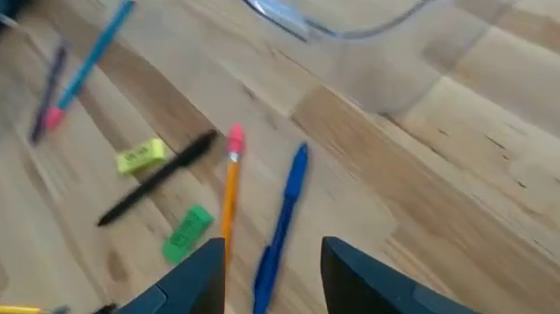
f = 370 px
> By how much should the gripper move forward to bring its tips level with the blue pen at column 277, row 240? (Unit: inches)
5.6 inches
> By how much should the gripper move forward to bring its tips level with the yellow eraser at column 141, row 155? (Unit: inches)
9.4 inches
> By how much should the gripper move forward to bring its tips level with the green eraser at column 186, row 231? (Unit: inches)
7.0 inches
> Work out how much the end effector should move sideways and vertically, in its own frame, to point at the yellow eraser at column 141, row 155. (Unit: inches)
4.2 inches left / 1.5 inches down
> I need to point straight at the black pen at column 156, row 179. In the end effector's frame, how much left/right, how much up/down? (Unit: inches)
3.5 inches left / 2.1 inches down
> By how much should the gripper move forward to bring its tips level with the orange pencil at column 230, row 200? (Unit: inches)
7.0 inches
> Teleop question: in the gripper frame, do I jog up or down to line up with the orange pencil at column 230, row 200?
down
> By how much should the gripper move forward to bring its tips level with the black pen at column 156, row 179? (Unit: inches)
8.5 inches
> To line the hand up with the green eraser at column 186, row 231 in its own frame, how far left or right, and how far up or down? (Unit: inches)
2.2 inches left / 3.3 inches down
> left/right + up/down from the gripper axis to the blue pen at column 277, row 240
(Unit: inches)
0.6 inches right / 2.9 inches down
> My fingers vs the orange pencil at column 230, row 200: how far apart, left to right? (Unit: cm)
2.1 centimeters left
